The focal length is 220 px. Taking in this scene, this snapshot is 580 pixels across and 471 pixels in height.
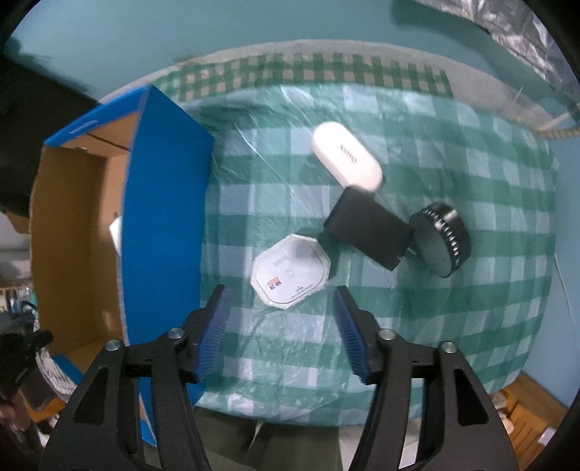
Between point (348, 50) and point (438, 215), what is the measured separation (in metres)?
0.653

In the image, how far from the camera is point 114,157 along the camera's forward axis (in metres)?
0.246

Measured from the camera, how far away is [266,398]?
8.12 inches

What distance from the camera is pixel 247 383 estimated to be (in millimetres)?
211

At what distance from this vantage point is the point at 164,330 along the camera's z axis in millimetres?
153

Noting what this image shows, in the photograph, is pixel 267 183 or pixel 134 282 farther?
pixel 267 183

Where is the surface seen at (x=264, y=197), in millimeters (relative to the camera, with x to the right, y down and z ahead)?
(-15, -35, 209)

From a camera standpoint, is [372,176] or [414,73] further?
[414,73]

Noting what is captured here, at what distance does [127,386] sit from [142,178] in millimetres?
122

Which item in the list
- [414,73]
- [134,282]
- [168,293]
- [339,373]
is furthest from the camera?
[414,73]

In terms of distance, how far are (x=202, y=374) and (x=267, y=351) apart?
0.528 ft

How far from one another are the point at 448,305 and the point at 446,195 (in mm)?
113

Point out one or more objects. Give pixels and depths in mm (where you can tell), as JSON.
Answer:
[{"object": "silver sheet", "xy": [508, 39]}, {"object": "black round cap", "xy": [440, 242], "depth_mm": 133}, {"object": "black block", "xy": [369, 228], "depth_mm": 153}, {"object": "white oblong case", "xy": [346, 155], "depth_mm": 170}]

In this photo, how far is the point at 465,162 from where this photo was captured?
17.0 cm

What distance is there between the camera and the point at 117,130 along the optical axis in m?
0.165

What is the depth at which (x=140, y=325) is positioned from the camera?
124 mm

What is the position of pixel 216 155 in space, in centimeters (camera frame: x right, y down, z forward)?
(-6.7, -8.3, 21.8)

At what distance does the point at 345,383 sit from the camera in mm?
193
